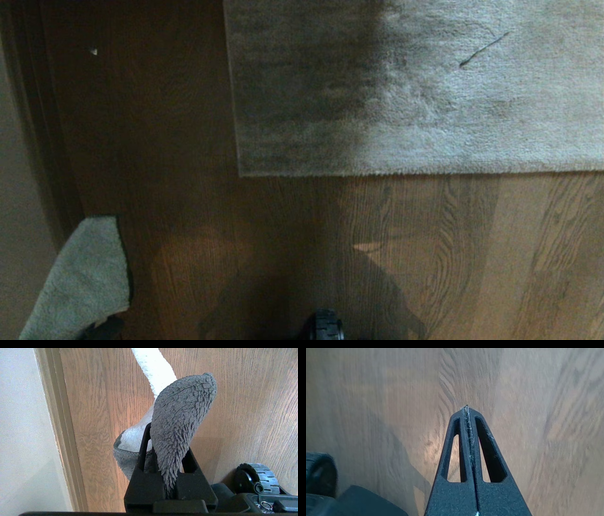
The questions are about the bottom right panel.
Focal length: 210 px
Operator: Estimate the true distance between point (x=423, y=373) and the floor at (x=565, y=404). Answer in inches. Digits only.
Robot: 12.4
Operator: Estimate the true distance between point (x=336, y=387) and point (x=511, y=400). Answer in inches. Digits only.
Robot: 15.3
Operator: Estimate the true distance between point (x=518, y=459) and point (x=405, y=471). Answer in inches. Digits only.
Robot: 11.1
